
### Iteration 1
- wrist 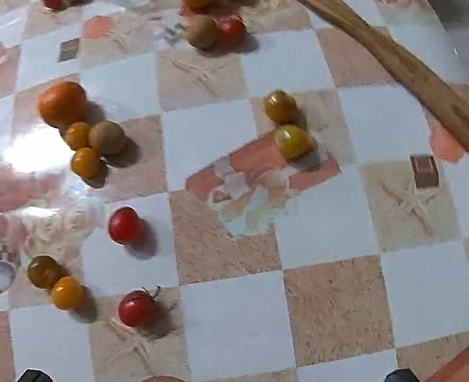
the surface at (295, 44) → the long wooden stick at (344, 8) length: 6 centimetres

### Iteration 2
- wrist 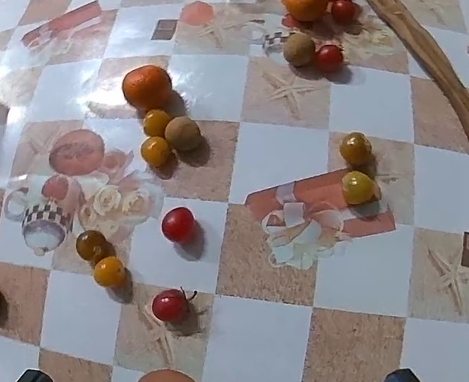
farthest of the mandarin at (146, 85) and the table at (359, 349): The mandarin

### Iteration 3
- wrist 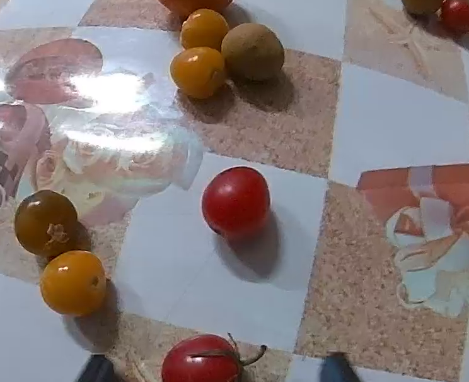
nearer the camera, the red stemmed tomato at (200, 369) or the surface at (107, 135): The red stemmed tomato at (200, 369)
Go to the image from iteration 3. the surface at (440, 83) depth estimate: 17 centimetres
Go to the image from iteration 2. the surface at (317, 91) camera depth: 29 centimetres
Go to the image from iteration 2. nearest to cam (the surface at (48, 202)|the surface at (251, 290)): The surface at (251, 290)
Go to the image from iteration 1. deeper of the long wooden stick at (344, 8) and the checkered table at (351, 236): The long wooden stick
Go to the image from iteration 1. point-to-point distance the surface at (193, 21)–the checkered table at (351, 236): 20 centimetres
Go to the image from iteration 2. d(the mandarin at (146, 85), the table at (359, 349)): 24 centimetres
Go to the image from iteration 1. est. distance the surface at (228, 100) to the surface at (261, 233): 10 centimetres
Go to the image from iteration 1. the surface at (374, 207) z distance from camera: 25 centimetres
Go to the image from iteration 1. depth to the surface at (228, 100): 28 centimetres
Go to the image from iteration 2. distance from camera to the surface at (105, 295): 26 centimetres
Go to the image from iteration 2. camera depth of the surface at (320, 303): 24 centimetres
